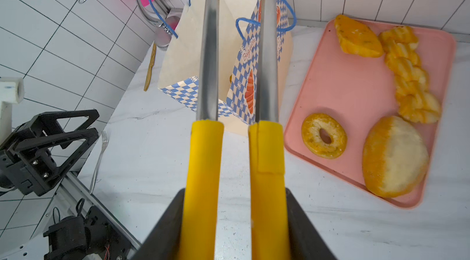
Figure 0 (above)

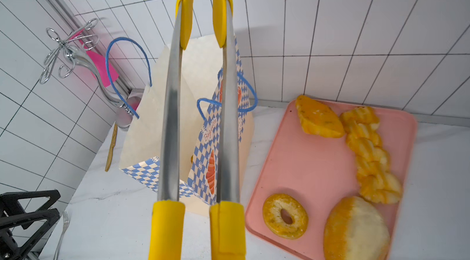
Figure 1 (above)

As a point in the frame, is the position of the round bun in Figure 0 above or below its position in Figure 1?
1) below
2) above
2
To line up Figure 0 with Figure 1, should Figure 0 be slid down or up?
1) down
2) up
1
